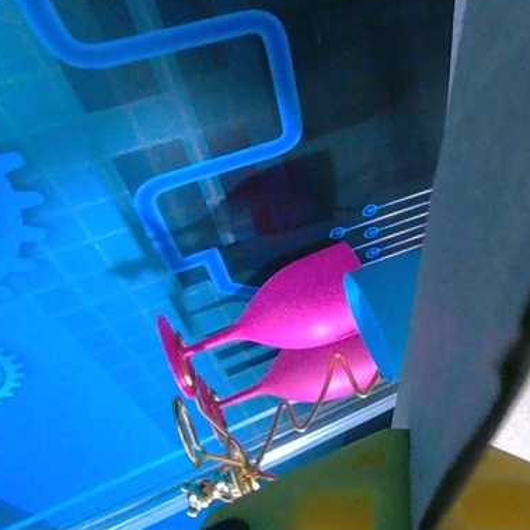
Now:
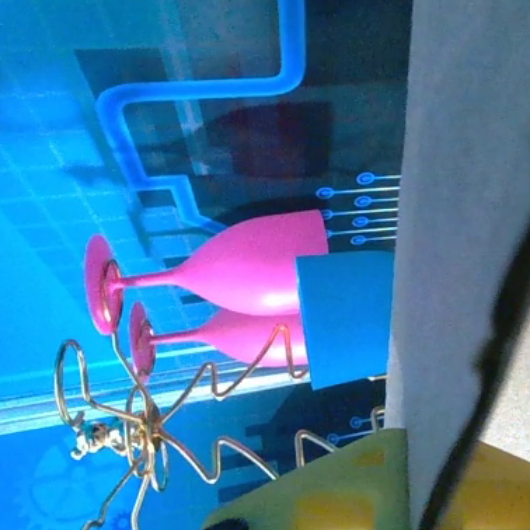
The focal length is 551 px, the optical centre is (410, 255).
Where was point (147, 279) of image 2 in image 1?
[212, 341]
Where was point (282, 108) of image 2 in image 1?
[289, 165]
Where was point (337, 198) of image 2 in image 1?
[348, 235]
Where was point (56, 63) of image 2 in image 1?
[97, 173]
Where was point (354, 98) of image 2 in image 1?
[347, 141]
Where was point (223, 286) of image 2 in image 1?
[280, 328]
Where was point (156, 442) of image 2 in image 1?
[256, 484]
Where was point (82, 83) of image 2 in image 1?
[119, 186]
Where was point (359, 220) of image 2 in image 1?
[372, 251]
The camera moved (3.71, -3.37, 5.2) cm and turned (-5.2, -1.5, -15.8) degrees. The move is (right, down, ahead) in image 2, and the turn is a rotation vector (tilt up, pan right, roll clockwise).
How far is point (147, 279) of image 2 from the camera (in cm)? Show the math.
Same point in image 1: (212, 341)
Lens distortion: small
With the camera's turn undone = (212, 341) rotated by (5.2, 1.5, 15.8) degrees = (220, 236)
Shift in x = 220 - 147 = 73 px
Pixels from centre = 220 - 410 = -190 px
Depth = (focal length * move right - pixels from centre * move ahead) / shift = (551 * 3.71 - (-190) * 5.2) / 73 = (2044.21 - (-988)) / 73 = 3032.21 / 73 = 41.5 cm
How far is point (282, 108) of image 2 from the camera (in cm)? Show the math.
Same point in image 1: (289, 165)
Lens distortion: small
With the camera's turn undone = (289, 165) rotated by (5.2, 1.5, 15.8) degrees = (338, 86)
Shift in x = 338 - 282 = 56 px
Pixels from centre = 338 - 410 = -72 px
Depth = (focal length * move right - pixels from centre * move ahead) / shift = (551 * 3.71 - (-72) * 5.2) / 56 = (2044.21 - (-374.4)) / 56 = 2418.61 / 56 = 43.2 cm
